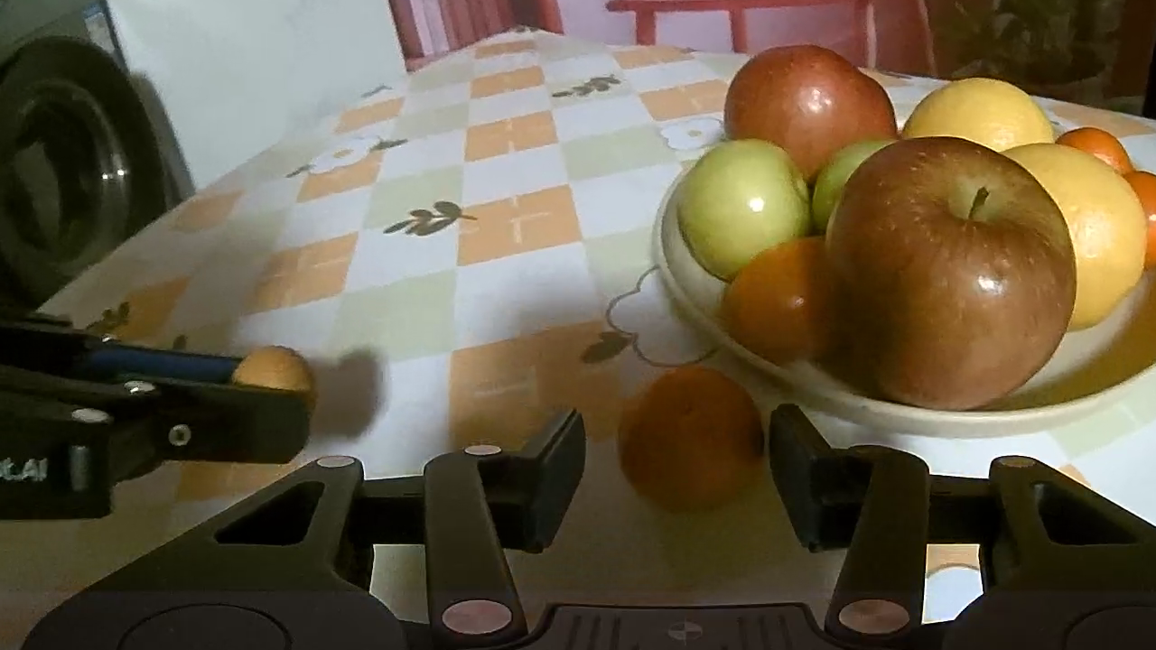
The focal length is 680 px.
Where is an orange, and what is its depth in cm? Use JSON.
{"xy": [690, 435], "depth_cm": 15.4}
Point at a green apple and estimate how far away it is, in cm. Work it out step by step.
Location: (745, 199)
Opposite edges: (683, 236), (797, 170)
Span in the image = sqrt((797 - 683)**2 + (236 - 170)**2) = 132 px
True span ~ 4.4 cm
Depth = focal length * true span / span in the image = 680 * 4.4 / 132 = 22.7 cm
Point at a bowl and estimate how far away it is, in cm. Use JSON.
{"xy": [1106, 357], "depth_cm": 17.6}
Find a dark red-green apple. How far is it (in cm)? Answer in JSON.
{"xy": [951, 252], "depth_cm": 13.2}
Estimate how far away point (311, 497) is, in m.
0.078
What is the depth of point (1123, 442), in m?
0.159
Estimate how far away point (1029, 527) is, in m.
0.068
